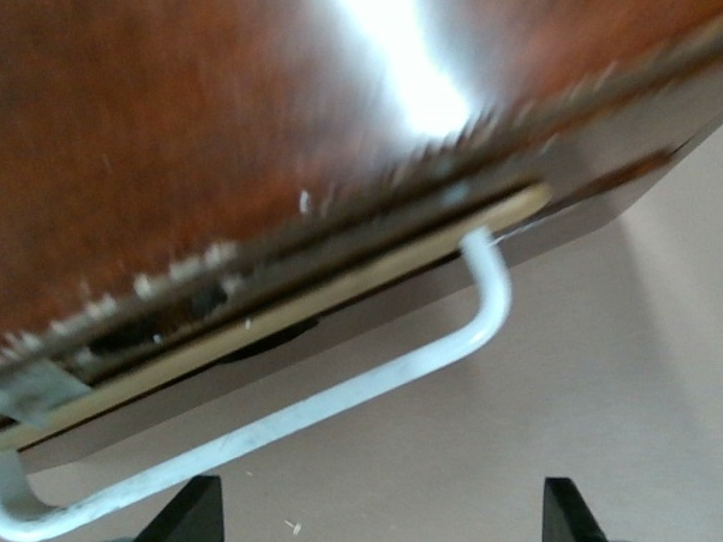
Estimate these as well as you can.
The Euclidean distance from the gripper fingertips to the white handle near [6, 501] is 10.7 cm.
